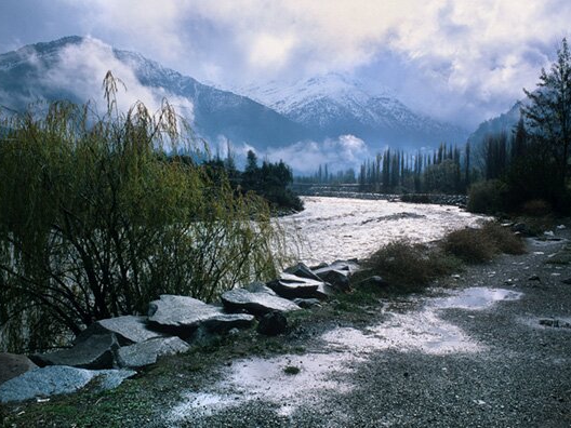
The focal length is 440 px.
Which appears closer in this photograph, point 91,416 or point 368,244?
point 91,416

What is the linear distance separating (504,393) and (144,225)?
233 inches

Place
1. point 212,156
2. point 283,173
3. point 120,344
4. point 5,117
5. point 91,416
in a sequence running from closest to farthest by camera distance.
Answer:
point 91,416, point 120,344, point 5,117, point 212,156, point 283,173

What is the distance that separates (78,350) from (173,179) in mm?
3585

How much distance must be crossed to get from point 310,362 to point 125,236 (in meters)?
4.13

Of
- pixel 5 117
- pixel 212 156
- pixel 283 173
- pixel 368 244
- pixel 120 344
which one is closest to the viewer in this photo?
pixel 120 344

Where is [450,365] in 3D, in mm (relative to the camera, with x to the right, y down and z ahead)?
(1999, 1843, 5326)

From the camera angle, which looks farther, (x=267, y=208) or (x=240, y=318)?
(x=267, y=208)

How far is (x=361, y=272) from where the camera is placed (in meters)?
11.1

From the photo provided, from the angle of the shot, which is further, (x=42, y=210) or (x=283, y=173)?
(x=283, y=173)

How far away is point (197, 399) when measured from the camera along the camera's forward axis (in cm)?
417

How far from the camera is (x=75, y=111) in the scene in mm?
7421

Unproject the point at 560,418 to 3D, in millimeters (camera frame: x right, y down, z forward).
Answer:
(2493, 1857, 3992)

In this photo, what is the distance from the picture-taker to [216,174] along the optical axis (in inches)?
401

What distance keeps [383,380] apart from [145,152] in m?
5.36

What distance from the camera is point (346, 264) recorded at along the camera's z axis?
40.2 feet

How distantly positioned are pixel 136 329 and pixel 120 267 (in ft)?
5.82

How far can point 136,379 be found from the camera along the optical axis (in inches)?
181

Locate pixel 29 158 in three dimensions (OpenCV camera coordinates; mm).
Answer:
(-3904, -850, 6624)

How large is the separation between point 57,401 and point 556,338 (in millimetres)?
6556

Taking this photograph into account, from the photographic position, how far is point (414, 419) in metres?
3.89

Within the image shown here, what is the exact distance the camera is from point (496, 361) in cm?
551

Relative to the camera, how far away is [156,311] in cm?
659
